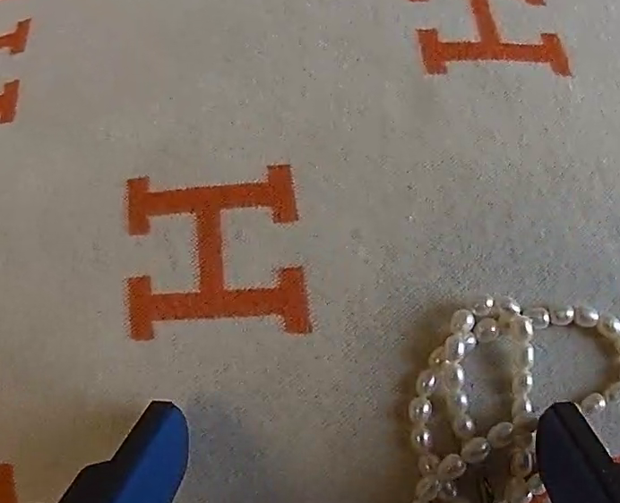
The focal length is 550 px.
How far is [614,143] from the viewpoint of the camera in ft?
0.455

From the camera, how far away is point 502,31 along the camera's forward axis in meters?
0.152

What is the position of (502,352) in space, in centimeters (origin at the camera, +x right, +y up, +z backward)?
(4.6, -2.4, -12.5)

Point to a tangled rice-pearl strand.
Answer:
(489, 430)

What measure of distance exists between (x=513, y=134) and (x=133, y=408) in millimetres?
123

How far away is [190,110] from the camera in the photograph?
0.492 ft

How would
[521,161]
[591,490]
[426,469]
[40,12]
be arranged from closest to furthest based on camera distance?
1. [591,490]
2. [426,469]
3. [521,161]
4. [40,12]

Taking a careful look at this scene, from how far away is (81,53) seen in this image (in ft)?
0.526

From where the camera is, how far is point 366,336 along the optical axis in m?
0.129

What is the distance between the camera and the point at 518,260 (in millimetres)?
131

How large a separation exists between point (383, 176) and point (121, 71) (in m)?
0.087

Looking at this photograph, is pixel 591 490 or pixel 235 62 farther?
pixel 235 62

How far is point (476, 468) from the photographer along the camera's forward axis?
0.117 meters

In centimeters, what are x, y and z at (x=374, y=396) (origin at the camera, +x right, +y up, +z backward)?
(1.5, -3.4, -12.4)

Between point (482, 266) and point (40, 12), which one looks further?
point (40, 12)

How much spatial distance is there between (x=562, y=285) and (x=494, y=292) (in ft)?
0.061

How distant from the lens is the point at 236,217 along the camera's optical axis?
0.140 m

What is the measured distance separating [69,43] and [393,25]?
0.105 meters
